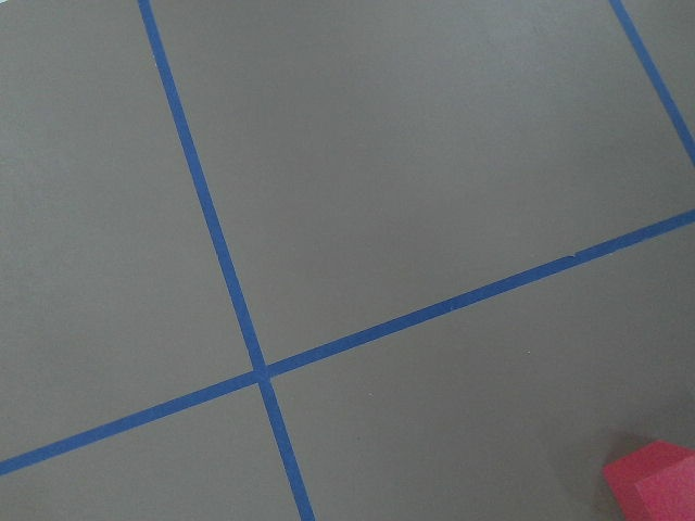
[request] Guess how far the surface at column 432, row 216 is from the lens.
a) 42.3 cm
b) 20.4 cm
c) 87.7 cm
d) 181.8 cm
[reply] a
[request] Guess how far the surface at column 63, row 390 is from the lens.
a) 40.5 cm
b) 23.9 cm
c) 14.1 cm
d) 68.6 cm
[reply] a
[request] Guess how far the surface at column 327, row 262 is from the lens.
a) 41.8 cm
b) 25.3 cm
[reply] a
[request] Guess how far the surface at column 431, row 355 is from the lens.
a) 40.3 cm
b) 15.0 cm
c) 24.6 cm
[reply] a
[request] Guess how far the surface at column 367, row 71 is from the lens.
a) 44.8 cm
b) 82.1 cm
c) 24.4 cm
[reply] a
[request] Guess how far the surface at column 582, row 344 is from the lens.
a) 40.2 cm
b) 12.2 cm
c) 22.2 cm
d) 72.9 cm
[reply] a
